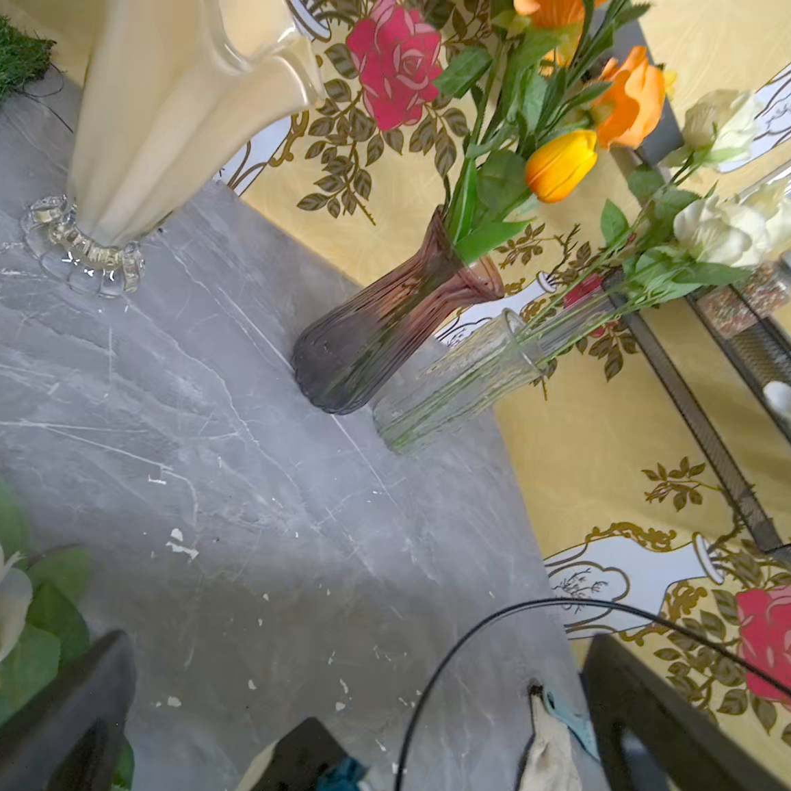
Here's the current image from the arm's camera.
Compute the up-down displacement of the small yellow tulip @ x=564, y=161 from the gripper's pointing axis in the tool frame. I need it in centimetres.
Up 8.3 cm.
Looking at the image, how far left or right of the fingertips is the small yellow tulip @ x=564, y=161? I need it in centimetres.
Right 13.7 cm.
How far does the hand need to go straight ahead to be even with the small yellow tulip @ x=564, y=161? I need it in centimetres.
Approx. 26.6 cm.
